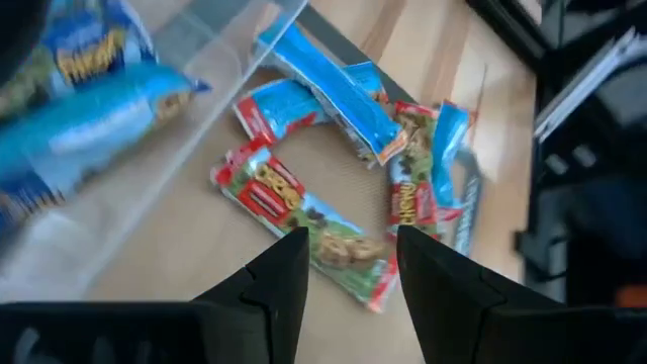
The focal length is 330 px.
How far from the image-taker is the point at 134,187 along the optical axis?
17.5 centimetres

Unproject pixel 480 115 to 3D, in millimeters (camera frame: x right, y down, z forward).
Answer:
(177, -79, 374)

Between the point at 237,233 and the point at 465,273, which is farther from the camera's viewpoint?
the point at 237,233

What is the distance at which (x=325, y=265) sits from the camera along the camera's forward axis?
208 mm

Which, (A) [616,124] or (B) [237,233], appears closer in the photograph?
(B) [237,233]

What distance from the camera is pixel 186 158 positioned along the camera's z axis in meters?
0.193

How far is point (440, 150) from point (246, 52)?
0.173 meters

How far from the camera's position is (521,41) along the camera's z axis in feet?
1.492

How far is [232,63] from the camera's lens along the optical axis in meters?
0.226

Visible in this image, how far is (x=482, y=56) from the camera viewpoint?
0.415 meters

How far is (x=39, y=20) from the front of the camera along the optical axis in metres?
0.147

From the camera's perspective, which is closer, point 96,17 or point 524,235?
point 96,17

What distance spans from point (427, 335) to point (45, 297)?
0.165 m

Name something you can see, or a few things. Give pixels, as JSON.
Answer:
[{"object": "red-wrapped flat granola bar", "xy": [304, 224]}]

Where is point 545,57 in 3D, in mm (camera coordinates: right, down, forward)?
(313, -182, 462)

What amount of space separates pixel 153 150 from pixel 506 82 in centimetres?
43.2

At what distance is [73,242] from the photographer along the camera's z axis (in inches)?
6.12

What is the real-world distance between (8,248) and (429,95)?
33.3 cm
